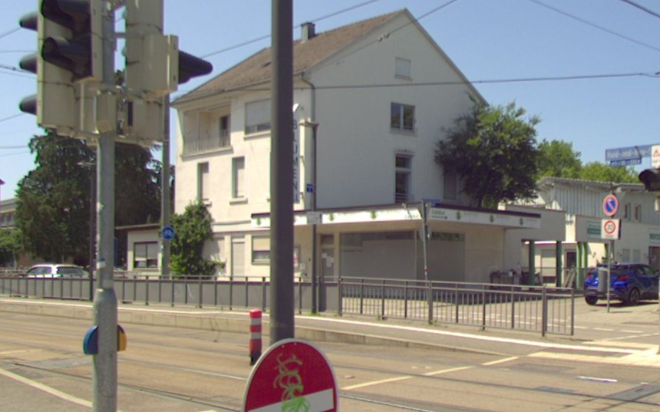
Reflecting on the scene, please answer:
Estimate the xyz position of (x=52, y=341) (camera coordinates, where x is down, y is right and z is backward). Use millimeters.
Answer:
(2683, -5622, -15915)

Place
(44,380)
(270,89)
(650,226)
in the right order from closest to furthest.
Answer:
(270,89) → (44,380) → (650,226)

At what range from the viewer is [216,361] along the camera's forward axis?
11961mm

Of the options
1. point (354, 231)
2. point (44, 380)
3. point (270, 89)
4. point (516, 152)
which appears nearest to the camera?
point (270, 89)

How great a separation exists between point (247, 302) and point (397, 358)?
912cm

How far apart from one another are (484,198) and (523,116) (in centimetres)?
475

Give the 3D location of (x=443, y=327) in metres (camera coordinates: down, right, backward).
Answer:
(2.58, 2.48, -16.44)

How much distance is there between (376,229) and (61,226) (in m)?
33.5

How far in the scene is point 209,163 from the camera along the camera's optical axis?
4113 centimetres

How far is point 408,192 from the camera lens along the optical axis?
38750 mm

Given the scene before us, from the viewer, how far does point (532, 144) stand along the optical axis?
3984 cm

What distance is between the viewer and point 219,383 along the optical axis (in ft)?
32.4

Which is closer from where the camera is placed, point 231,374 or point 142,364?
point 231,374

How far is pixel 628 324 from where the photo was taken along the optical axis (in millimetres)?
19227

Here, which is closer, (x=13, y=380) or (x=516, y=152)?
(x=13, y=380)

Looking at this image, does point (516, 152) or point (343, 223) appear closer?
point (343, 223)

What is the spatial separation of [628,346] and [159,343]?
351 inches

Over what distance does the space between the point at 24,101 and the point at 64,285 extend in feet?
81.0

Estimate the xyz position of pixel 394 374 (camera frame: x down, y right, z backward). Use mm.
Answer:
(2290, 908, -10519)

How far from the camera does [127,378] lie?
10375 mm

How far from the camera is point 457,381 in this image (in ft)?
32.1

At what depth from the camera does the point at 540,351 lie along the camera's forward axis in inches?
499

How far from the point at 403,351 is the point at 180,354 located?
3.88 m
